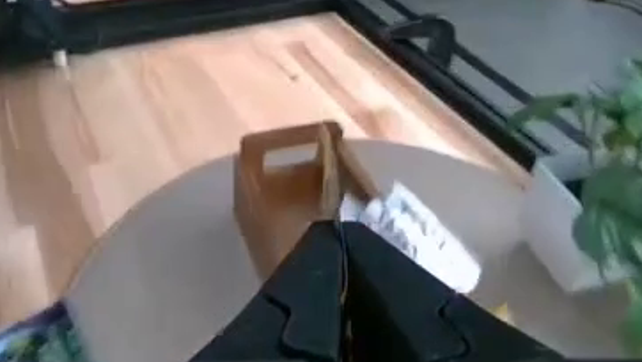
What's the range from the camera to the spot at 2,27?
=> The depth is 51.8 centimetres.
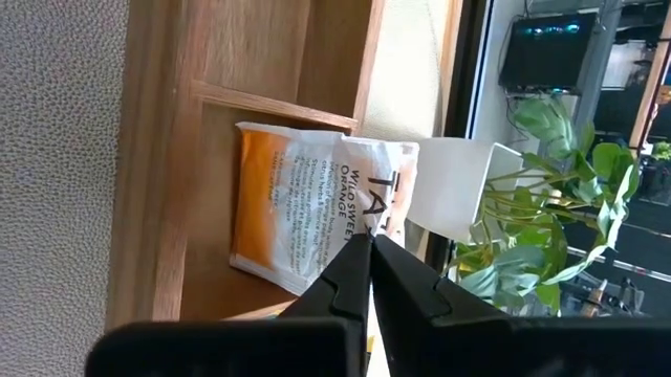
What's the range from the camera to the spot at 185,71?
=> The depth is 9.0 centimetres.
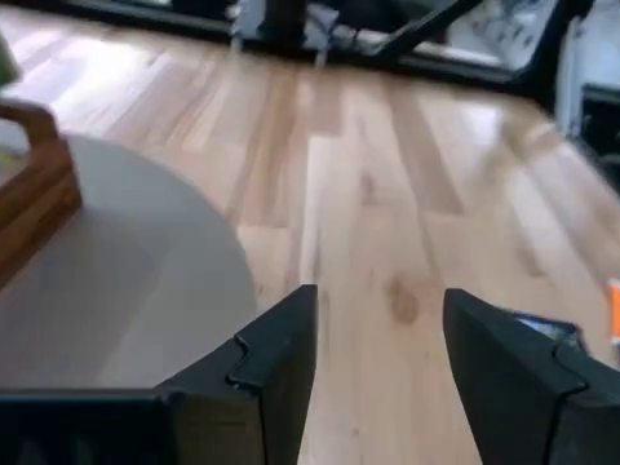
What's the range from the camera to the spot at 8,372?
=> The depth is 19.6 centimetres.
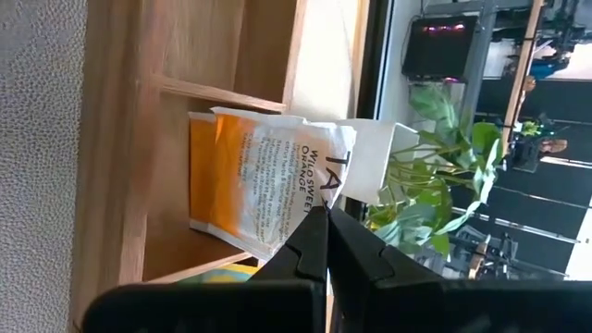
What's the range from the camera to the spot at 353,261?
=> The depth is 7.1 centimetres.
